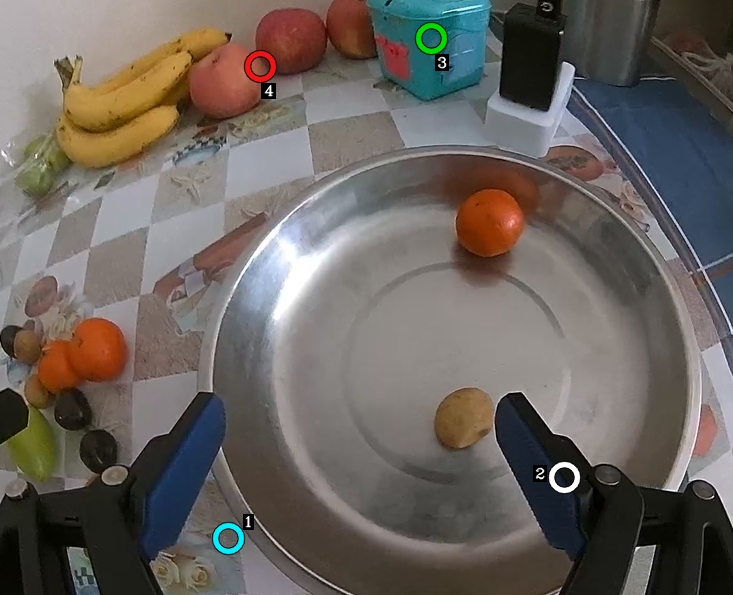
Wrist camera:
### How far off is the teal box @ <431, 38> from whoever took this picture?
Around 22.6 cm.

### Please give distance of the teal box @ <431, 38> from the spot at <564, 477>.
Best guess: 27.5 cm.

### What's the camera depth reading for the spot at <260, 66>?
Somewhere near 28.3 cm.

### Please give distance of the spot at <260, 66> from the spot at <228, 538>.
My estimate is 35.0 cm.

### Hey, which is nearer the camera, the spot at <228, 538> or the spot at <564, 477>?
The spot at <564, 477>, it seems.

